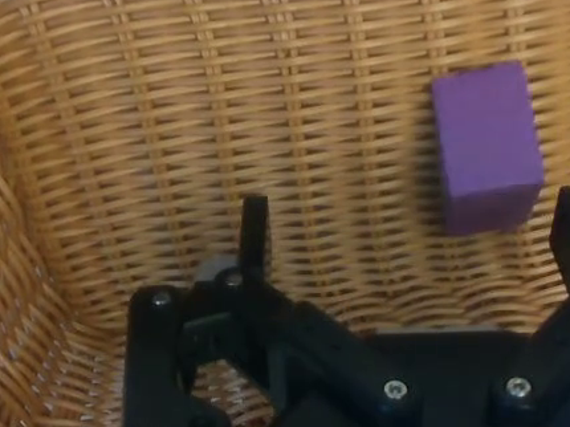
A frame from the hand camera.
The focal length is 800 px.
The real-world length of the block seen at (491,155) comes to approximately 6 cm.
